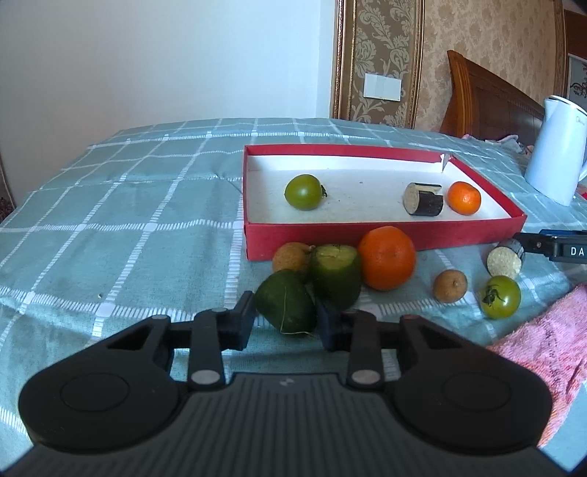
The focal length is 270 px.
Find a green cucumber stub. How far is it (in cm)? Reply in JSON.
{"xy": [335, 265], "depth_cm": 16.0}
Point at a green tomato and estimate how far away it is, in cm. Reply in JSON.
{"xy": [500, 295], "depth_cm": 14.3}
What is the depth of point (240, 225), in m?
0.25
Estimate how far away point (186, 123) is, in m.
0.60
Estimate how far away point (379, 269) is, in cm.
16.8
